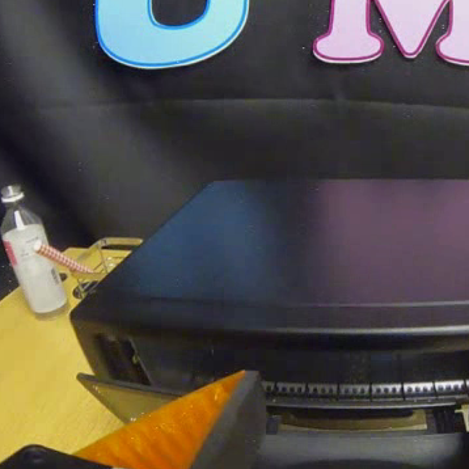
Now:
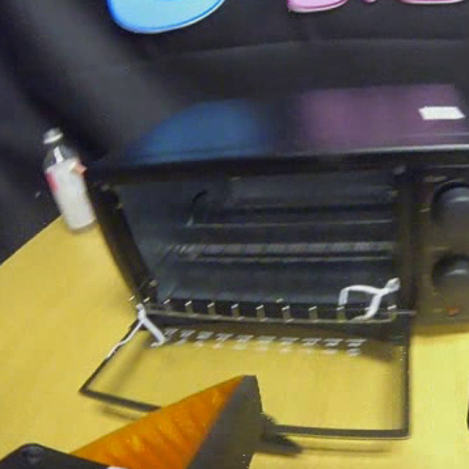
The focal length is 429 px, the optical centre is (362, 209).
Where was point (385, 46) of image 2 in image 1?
[421, 114]
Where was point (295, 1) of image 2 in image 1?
[322, 49]
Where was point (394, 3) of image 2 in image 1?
[435, 62]
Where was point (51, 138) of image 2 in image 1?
[12, 196]
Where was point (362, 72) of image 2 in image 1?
[390, 140]
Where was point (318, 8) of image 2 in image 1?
[349, 60]
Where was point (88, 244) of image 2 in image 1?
[56, 335]
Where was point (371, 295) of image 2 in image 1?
out of view
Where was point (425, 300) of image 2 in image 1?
out of view
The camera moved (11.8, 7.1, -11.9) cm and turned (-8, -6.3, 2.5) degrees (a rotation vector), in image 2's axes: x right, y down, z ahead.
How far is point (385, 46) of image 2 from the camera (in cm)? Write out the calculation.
In image 1: (421, 114)
Lens distortion: too large to triangulate
Depth: about 78.6 cm
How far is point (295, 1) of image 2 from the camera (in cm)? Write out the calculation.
In image 1: (322, 49)
Lens distortion: too large to triangulate
Depth: about 73.5 cm
